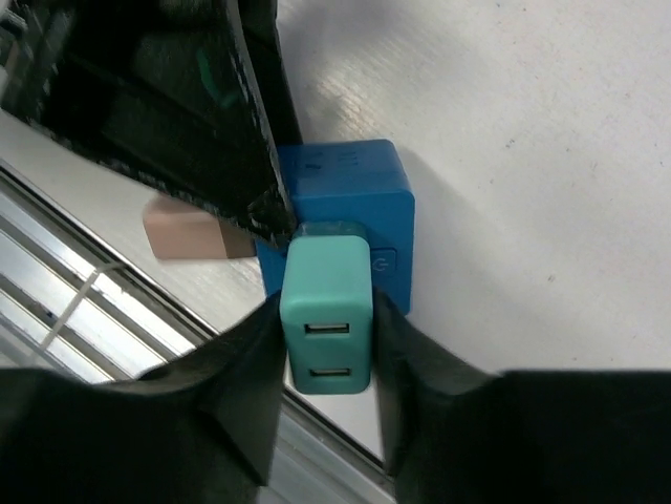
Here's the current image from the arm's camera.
A scan reads the image's pixels row by row starting from the top. Which does it reach first, the blue cube seen at (350, 181) or the teal USB charger plug?
Answer: the blue cube
Suppose you tipped the photo onto its side so its top edge faced right. Which of the blue cube seen at (350, 181) or the teal USB charger plug would sit nearer the right edge?
Answer: the blue cube
